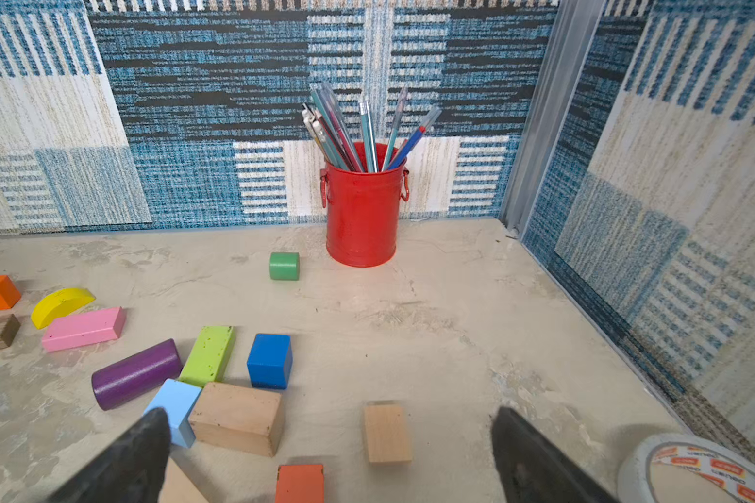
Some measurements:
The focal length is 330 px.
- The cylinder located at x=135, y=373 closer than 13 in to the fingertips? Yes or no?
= Yes.
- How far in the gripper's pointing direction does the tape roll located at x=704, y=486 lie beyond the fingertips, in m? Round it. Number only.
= 0.07
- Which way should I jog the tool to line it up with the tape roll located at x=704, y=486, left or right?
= right
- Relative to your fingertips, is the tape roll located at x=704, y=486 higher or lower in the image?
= Lower.
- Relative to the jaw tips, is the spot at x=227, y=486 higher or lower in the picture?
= Lower.
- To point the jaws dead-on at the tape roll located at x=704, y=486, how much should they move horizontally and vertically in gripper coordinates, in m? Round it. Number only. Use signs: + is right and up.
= (0.25, -0.14)
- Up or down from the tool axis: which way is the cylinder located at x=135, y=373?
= down
